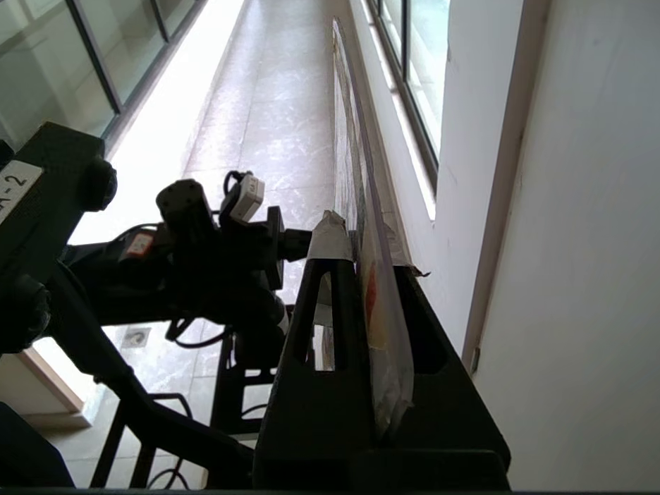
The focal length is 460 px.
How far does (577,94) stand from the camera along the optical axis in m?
0.541

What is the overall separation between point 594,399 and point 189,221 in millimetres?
532

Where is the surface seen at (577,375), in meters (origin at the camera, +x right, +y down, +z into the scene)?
(0.328, 0.169, 0.611)

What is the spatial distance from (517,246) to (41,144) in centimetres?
75.3

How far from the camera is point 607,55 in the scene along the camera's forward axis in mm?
477

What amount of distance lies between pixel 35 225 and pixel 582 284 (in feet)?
1.975

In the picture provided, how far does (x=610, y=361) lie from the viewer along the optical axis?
1.744ft

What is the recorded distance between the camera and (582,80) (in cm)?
52.7

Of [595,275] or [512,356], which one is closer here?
[595,275]

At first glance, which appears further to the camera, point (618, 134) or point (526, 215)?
point (526, 215)

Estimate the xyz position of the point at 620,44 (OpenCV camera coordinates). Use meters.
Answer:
(0.285, -0.200, 0.455)

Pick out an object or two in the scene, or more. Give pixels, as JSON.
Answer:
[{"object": "card", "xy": [365, 275]}]

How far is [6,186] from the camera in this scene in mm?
125

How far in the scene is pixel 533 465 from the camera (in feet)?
2.668

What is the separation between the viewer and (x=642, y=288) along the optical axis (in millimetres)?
464

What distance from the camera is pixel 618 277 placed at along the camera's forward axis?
0.499 m

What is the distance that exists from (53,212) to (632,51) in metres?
0.509
